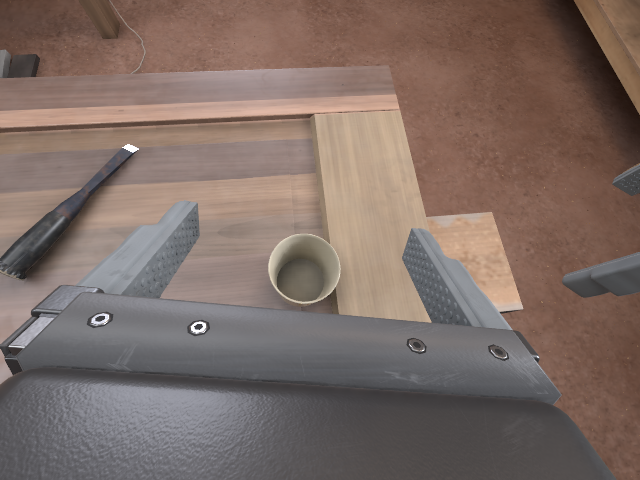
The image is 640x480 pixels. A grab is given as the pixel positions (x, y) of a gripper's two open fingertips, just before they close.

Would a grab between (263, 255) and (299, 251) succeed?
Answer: No

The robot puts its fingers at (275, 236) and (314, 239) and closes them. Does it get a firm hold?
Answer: No

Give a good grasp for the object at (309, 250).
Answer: [[317, 274], [345, 274]]

